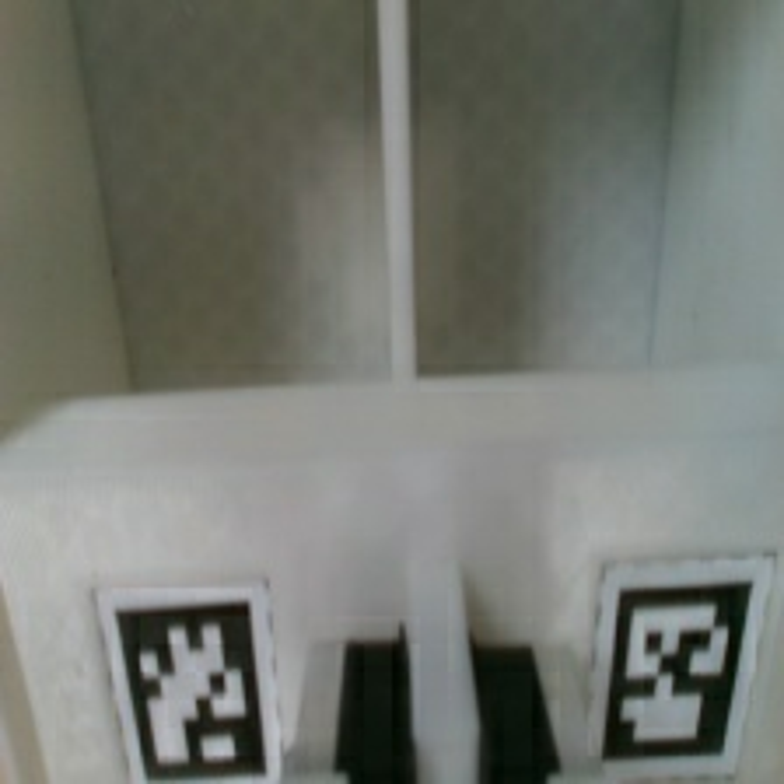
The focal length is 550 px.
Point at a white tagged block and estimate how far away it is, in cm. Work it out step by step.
Pixel: (194, 684)
Edge pixels: (116, 691), (273, 679)
Apparent size = sqrt((273 - 116)**2 + (691 - 679)**2) = 157 px
Physical size ~ 2.0 cm
Distance = focal length * physical size / apparent size = 550 * 2.0 / 157 = 7.0 cm
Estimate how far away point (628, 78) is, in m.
0.118
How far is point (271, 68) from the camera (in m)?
0.115
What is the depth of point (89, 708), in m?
0.072
